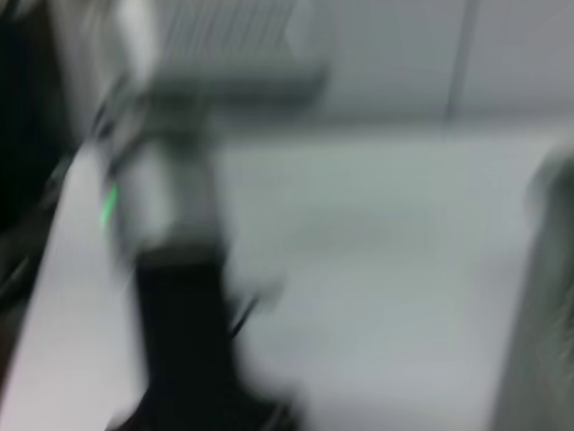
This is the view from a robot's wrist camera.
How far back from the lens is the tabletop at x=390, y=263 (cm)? Close to 57.7 centimeters.
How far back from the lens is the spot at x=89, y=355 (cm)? Close to 51.7 centimeters.
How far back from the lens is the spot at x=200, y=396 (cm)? Close to 31.0 centimeters.
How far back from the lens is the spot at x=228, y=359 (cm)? Close to 31.8 centimeters.
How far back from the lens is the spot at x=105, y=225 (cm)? Close to 61.7 centimeters.
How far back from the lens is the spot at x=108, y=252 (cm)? Close to 59.3 centimeters.
